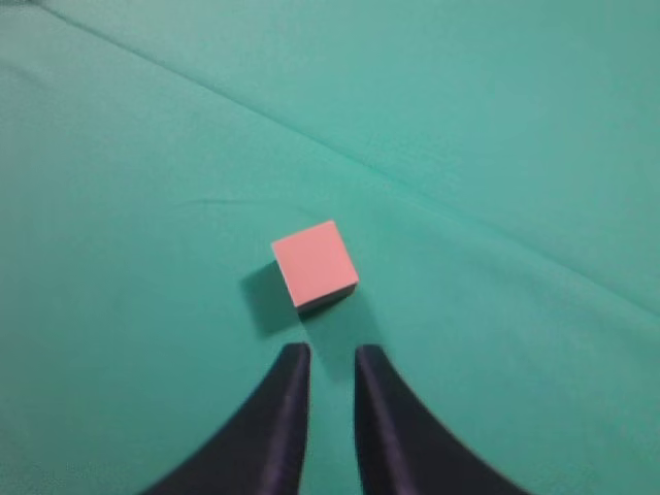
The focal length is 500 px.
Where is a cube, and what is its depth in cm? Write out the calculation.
Location: (315, 263)
Endpoints: (285, 280), (347, 253)
Size in the image = sqrt((347 - 285)^2 + (280 - 253)^2) = 68 px
Physical size: about 3.0 cm
Distance = focal length * physical size / size in the image = 500 * 3.0 / 68 = 22.1 cm
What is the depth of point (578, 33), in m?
0.300
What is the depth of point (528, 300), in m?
0.252
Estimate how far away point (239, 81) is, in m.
0.290
